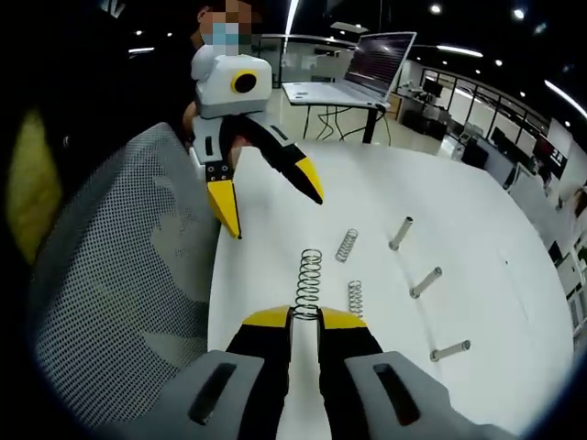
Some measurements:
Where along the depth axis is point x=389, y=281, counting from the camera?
approx. 229 mm
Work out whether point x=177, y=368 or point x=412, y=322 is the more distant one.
point x=412, y=322
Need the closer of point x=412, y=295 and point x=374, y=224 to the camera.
point x=412, y=295
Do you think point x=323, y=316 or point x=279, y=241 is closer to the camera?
point x=323, y=316
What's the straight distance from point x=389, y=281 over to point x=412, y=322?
approx. 64 mm
